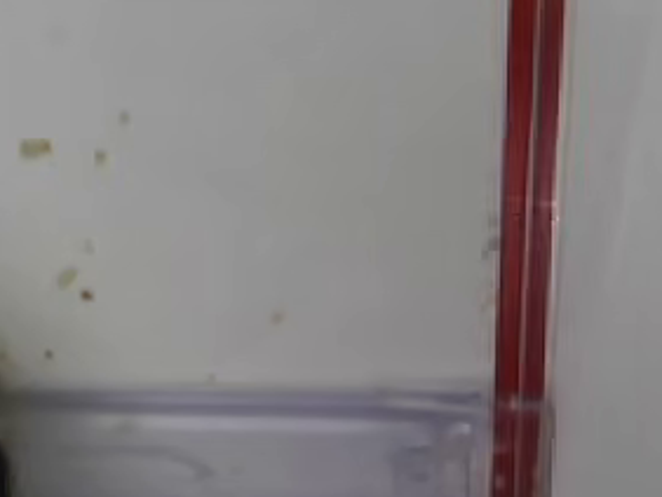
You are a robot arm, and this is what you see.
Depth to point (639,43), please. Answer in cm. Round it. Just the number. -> 21
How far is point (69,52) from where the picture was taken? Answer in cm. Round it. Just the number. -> 22
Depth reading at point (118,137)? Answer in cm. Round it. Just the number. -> 23
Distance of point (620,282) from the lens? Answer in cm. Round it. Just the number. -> 23
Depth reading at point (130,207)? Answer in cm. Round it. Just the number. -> 23
